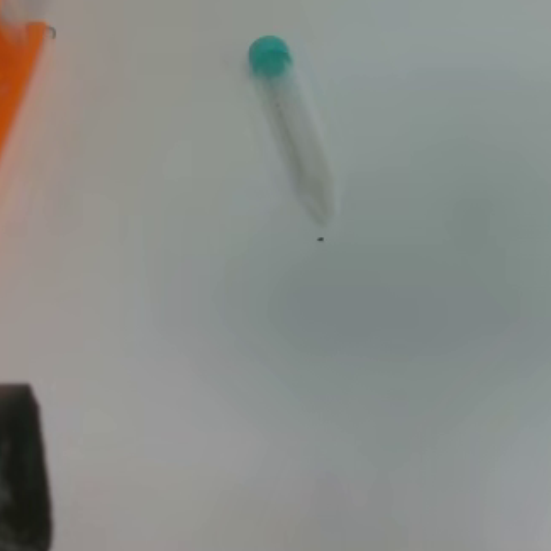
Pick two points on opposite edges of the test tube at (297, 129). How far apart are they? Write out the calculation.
Physical size ≈ 2.2 cm
Opposite edges: (273, 138), (315, 124)
Apparent size = sqrt((315 - 273)^2 + (138 - 124)^2) = 44 px
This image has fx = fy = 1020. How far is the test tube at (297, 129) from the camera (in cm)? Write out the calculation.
Distance from the camera = focal length * physical size / apparent size = 1020 * 2.2 / 44 = 51.0 cm
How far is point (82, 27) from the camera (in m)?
0.573
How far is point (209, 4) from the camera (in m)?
0.578
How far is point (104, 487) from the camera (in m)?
0.394
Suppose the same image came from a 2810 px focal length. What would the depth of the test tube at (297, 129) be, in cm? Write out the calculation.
Distance from the camera = focal length * physical size / apparent size = 2810 * 2.2 / 44 = 140.5 cm
